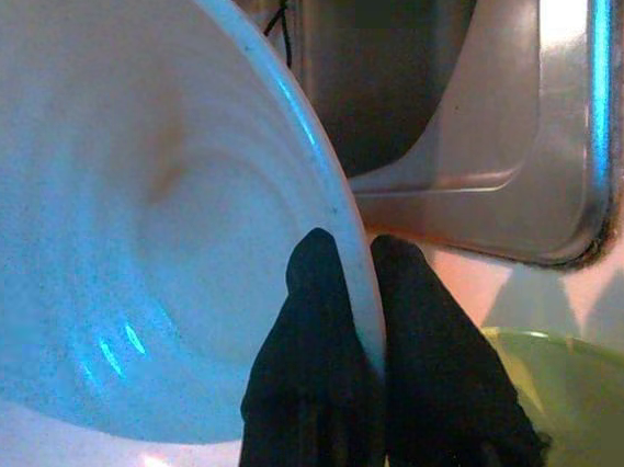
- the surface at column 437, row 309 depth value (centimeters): 6
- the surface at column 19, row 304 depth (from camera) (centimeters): 16
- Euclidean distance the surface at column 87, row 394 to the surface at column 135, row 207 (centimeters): 7
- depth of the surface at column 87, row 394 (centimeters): 16
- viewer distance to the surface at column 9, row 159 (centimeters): 14
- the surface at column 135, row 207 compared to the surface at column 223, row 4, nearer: surface at column 223, row 4
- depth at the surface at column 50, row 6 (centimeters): 10
